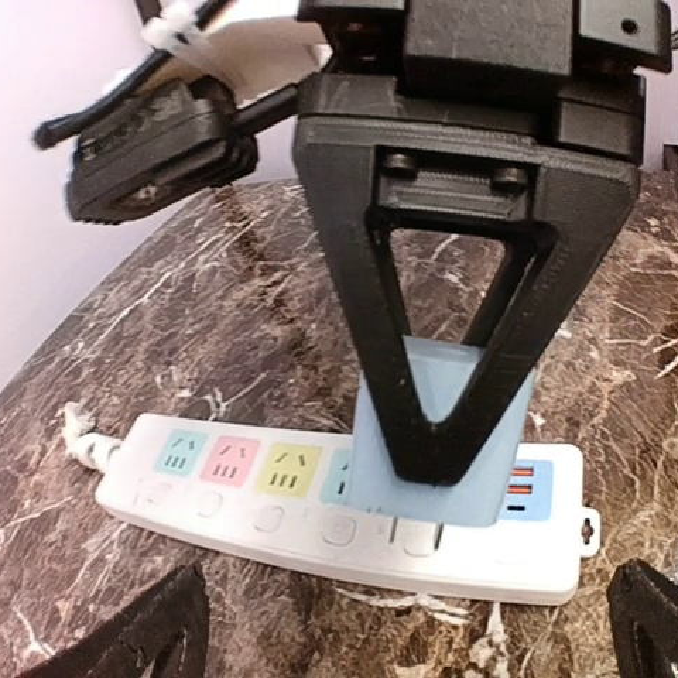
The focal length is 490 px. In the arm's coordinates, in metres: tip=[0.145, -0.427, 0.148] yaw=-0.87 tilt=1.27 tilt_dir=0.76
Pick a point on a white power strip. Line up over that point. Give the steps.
White power strip: pixel (253, 493)
Where the gripper would land: below the image
Error right in the image ≈ -0.111 m
Error up in the image ≈ 0.099 m
Image right, in the arm's axes = (cos(yaw), sin(yaw)) = (cos(-0.87), sin(-0.87)) = (0.645, -0.764)
Image up, in the arm's axes = (-sin(yaw), cos(yaw)) = (0.764, 0.645)
Move = error right · image right + error up · image up = -0.111 · (0.645, -0.764) + 0.099 · (0.764, 0.645) = (0.004, 0.149) m
New position = tip + move = (0.145, -0.427) + (0.004, 0.149) = (0.149, -0.278) m
Length of the move = √(0.004² + 0.149²) = 0.149 m
Lined up before the move (within 0.02 m)? 0.149 ≥ 0.02, so no
